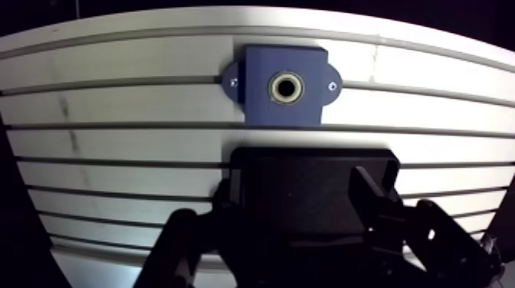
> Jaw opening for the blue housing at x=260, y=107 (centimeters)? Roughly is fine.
about 8 cm
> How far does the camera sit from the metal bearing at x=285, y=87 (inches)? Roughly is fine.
about 10 in
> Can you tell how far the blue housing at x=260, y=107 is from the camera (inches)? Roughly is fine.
about 11 in
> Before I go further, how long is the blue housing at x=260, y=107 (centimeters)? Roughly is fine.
about 12 cm
